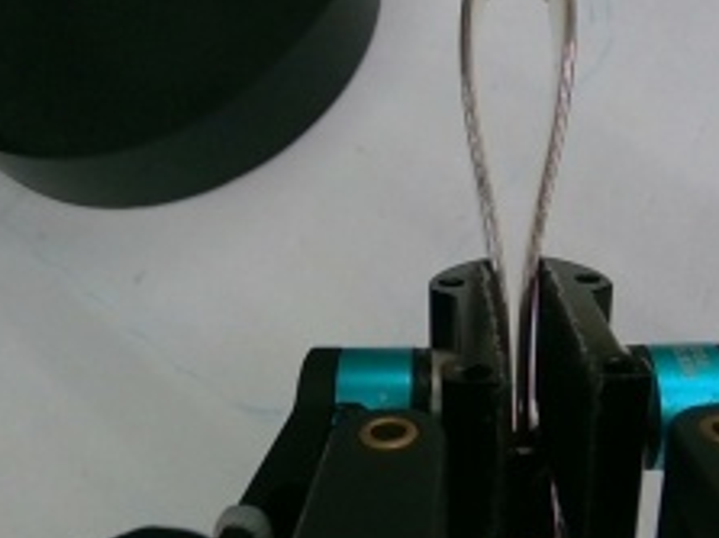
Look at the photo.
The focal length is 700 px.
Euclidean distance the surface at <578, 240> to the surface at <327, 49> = 0.090 m
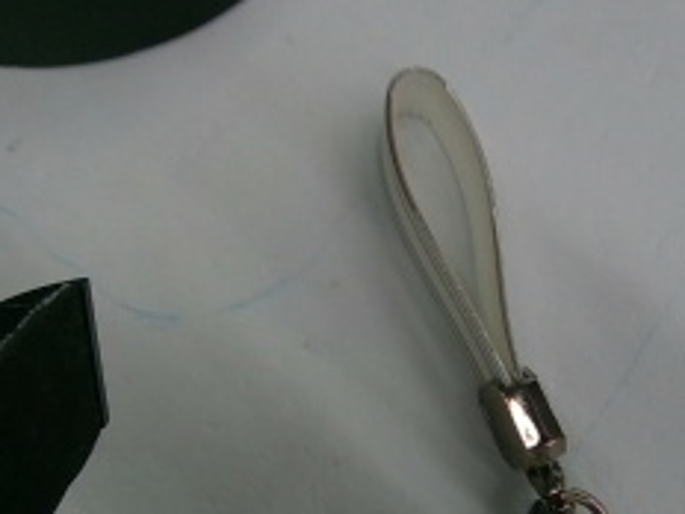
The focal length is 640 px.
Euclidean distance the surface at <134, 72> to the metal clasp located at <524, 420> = 0.127 m
